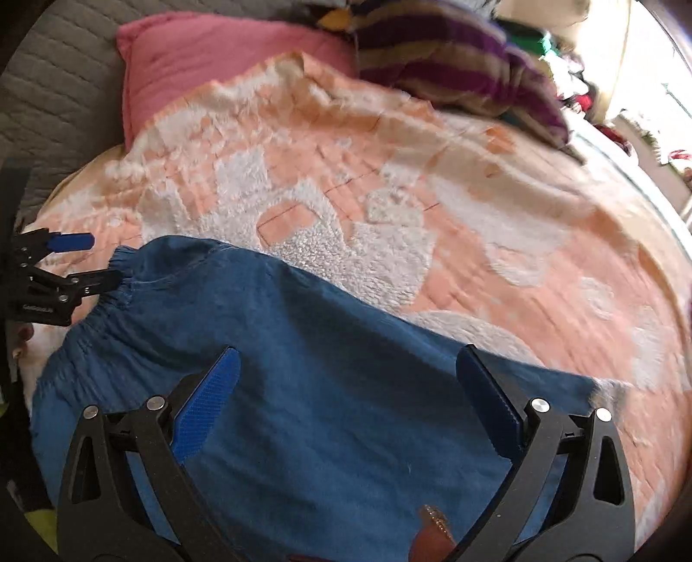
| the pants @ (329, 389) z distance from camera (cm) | 15.4 |
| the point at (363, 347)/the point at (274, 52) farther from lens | point at (274, 52) |
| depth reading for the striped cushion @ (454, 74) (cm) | 34.5 |
